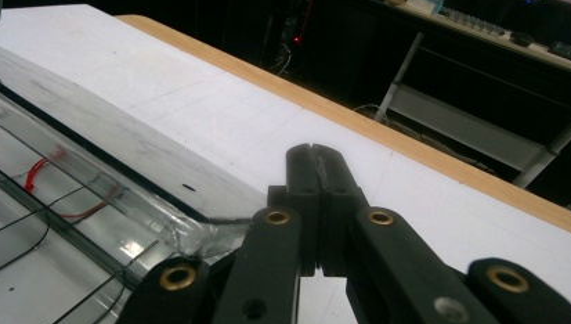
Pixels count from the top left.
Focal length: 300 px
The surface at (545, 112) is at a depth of 1.32m.
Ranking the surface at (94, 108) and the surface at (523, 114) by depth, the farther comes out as the surface at (523, 114).
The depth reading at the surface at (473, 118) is 1.46m.
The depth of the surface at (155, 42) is 0.43m.
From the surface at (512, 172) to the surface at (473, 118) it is 0.36m.
